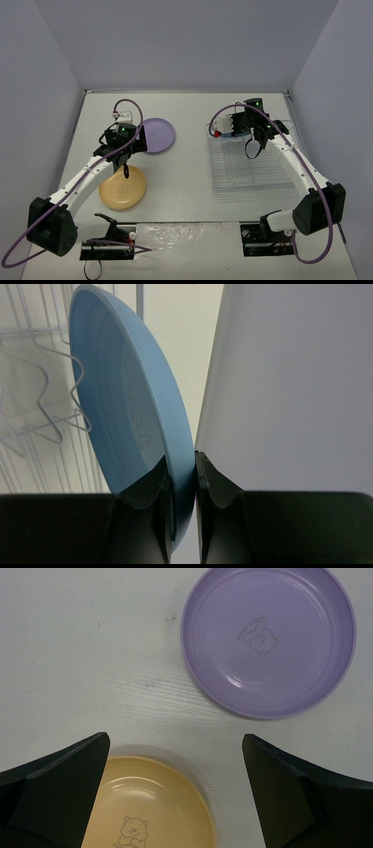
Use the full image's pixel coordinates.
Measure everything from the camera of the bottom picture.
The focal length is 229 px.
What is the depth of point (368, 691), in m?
0.276
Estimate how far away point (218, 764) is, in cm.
27.7
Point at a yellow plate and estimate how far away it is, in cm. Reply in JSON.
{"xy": [152, 807], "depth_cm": 27.3}
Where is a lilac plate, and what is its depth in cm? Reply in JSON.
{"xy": [268, 638], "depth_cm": 27.9}
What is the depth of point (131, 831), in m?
0.274
